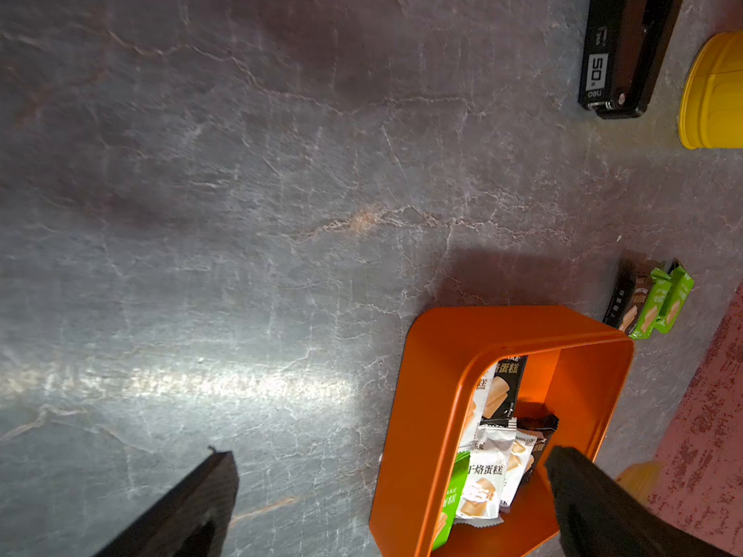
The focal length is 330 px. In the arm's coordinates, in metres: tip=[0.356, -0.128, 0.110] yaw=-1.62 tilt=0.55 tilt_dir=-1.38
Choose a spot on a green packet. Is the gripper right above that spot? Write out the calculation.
Green packet: pixel (457, 496)
Where the gripper would land: (298, 324)
Gap right in the picture ≈ 0.093 m
Gap up in the picture ≈ -0.144 m
Picture right, in the arm's axes = (cos(yaw), sin(yaw)) = (cos(-1.62), sin(-1.62)) = (-0.049, -0.999)
Picture up, in the arm's axes = (-sin(yaw), cos(yaw)) = (0.999, -0.049)
Move = gap right × picture right + gap up × picture up = 0.093 × (-0.049, -0.999) + (-0.144) × (0.999, -0.049) = (-0.148, -0.086) m
Target = tip + move = (0.356, -0.128) + (-0.148, -0.086) = (0.208, -0.214) m
Length of the move = √((-0.148)² + (-0.086)²) = 0.171 m
Lined up (within 0.02 m)? 0.171 ≥ 0.02, so no
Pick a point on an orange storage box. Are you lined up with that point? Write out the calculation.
Orange storage box: pixel (587, 398)
Where the gripper would land: (298, 324)
Gap right in the picture ≈ 0.239 m
Gap up in the picture ≈ -0.117 m
Picture right, in the arm's axes = (cos(yaw), sin(yaw)) = (cos(-1.62), sin(-1.62)) = (-0.049, -0.999)
Picture up, in the arm's axes = (-sin(yaw), cos(yaw)) = (0.999, -0.049)
Move = gap right × picture right + gap up × picture up = 0.239 × (-0.049, -0.999) + (-0.117) × (0.999, -0.049) = (-0.129, -0.233) m
Target = tip + move = (0.356, -0.128) + (-0.129, -0.233) = (0.227, -0.361) m
Length of the move = √((-0.129)² + (-0.233)²) = 0.266 m
Lined up (within 0.02 m)? 0.266 ≥ 0.02, so no
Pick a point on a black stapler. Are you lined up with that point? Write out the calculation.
Black stapler: pixel (633, 16)
Where the gripper would land: (298, 324)
Gap right in the picture ≈ 0.210 m
Gap up in the picture ≈ 0.152 m
Picture right, in the arm's axes = (cos(yaw), sin(yaw)) = (cos(-1.62), sin(-1.62)) = (-0.049, -0.999)
Picture up, in the arm's axes = (-sin(yaw), cos(yaw)) = (0.999, -0.049)
Move = gap right × picture right + gap up × picture up = 0.210 × (-0.049, -0.999) + 0.152 × (0.999, -0.049) = (0.142, -0.217) m
Target = tip + move = (0.356, -0.128) + (0.142, -0.217) = (0.498, -0.345) m
Length of the move = √(0.142² + (-0.217)²) = 0.259 m
Lined up (within 0.02 m)? 0.259 ≥ 0.02, so no
